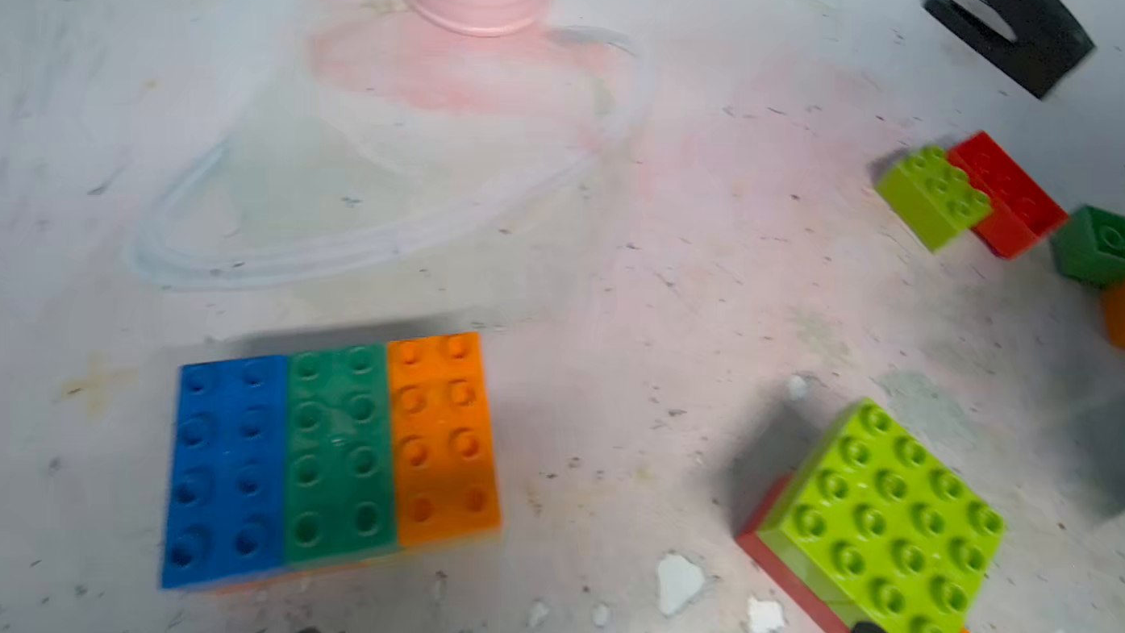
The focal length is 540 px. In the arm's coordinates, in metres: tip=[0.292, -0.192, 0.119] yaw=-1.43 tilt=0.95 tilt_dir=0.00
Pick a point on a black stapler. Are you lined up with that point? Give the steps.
Black stapler: at (1052, 43)
Where the gripper would land if it went straight down: (528, 624)
Error right in the image ≈ 0.320 m
Error up in the image ≈ 0.308 m
Image right, in the arm's axes = (cos(yaw), sin(yaw)) = (cos(-1.43), sin(-1.43)) = (0.140, -0.990)
Image up, in the arm's axes = (-sin(yaw), cos(yaw)) = (0.990, 0.140)
Move = error right × image right + error up × image up = 0.320 × (0.140, -0.990) + 0.308 × (0.990, 0.140) = (0.350, -0.274) m
Goal = tip + move = (0.292, -0.192) + (0.350, -0.274) = (0.642, -0.466) m
Length of the move = √(0.350² + (-0.274)²) = 0.444 m
Lined up (within 0.02 m)? 0.444 ≥ 0.02, so no
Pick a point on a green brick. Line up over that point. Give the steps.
Green brick: at (880, 527)
Where the gripper would land if it went straight down: (528, 624)
Error right in the image ≈ 0.116 m
Error up in the image ≈ 0.027 m
Image right, in the arm's axes = (cos(yaw), sin(yaw)) = (cos(-1.43), sin(-1.43)) = (0.140, -0.990)
Image up, in the arm's axes = (-sin(yaw), cos(yaw)) = (0.990, 0.140)
Move = error right × image right + error up × image up = 0.116 × (0.140, -0.990) + 0.027 × (0.990, 0.140) = (0.043, -0.111) m
Goal = tip + move = (0.292, -0.192) + (0.043, -0.111) = (0.335, -0.303) m
Length of the move = √(0.043² + (-0.111)²) = 0.119 m
Lined up before moving (within 0.02 m)? 0.119 ≥ 0.02, so no
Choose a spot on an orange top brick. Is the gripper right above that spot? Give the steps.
Orange top brick: at (444, 457)
Where the gripper would land if it went straight down: (528, 624)
Error right in the image ≈ -0.032 m
Error up in the image ≈ 0.045 m
Image right, in the arm's axes = (cos(yaw), sin(yaw)) = (cos(-1.43), sin(-1.43)) = (0.140, -0.990)
Image up, in the arm's axes = (-sin(yaw), cos(yaw)) = (0.990, 0.140)
Move = error right × image right + error up × image up = -0.032 × (0.140, -0.990) + 0.045 × (0.990, 0.140) = (0.040, 0.038) m
Goal = tip + move = (0.292, -0.192) + (0.040, 0.038) = (0.332, -0.154) m
Length of the move = √(0.040² + 0.038²) = 0.055 m
Lined up (within 0.02 m)? 0.055 ≥ 0.02, so no
